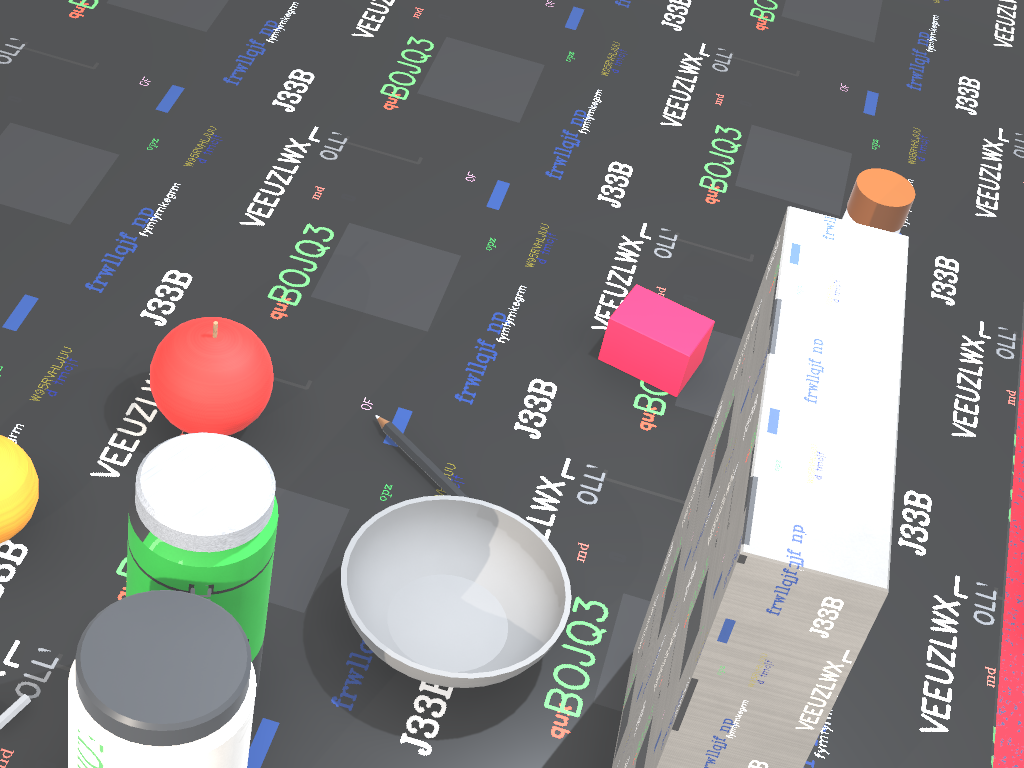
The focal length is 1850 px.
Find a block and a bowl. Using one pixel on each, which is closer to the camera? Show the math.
Block: pixel (656, 340), depth ~ 110.4 cm
Bowl: pixel (455, 590), depth ~ 98.3 cm
Comparison: 98.3 < 110.4
Closer to the camera: bowl
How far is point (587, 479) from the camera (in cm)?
106.3
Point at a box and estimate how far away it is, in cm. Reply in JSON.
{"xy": [780, 516], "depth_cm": 63.9}
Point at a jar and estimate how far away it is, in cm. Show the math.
Location: (161, 686)
Opposite edges: (69, 679), (255, 679)
Apparent size = 255 - 69 = 186 px
True size ~ 7.8 cm
Distance from the camera = focal length * true size / apparent size = 1850 * 7.8 / 186 = 77.6 cm
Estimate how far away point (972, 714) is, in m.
0.987
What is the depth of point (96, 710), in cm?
75.3
